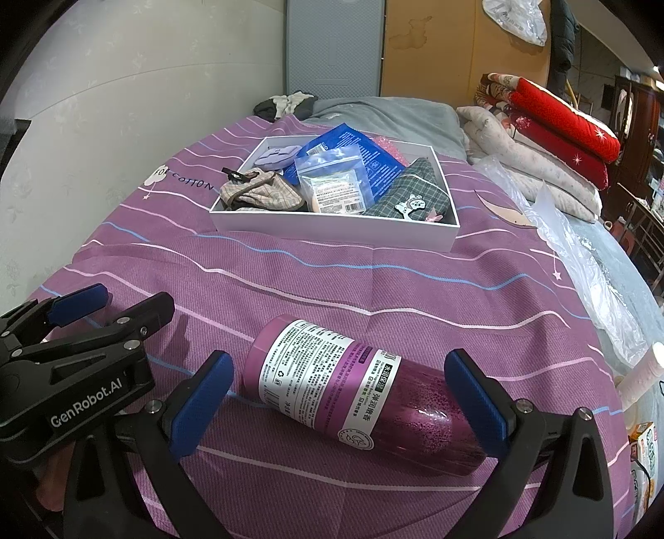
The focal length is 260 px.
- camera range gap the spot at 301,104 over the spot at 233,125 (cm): 34
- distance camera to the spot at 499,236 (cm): 23
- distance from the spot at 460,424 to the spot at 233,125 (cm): 63
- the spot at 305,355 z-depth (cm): 12
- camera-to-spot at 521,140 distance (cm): 52
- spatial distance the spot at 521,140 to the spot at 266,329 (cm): 83
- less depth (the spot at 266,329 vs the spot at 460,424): spot at 460,424
